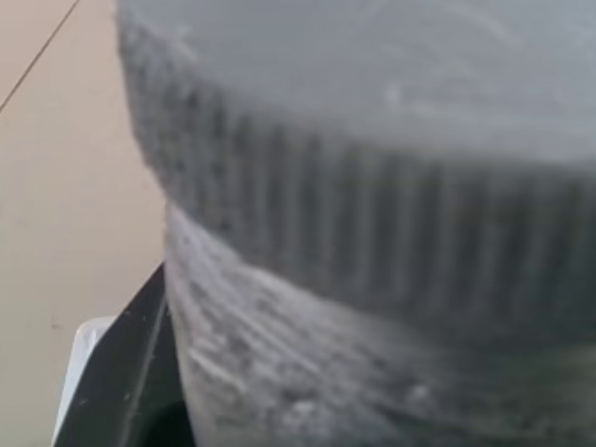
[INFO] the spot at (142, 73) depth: 5.6 cm
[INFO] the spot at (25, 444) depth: 27.7 cm
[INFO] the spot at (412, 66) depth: 5.1 cm
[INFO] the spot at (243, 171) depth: 5.2 cm
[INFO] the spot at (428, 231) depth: 4.8 cm
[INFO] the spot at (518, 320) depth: 5.1 cm
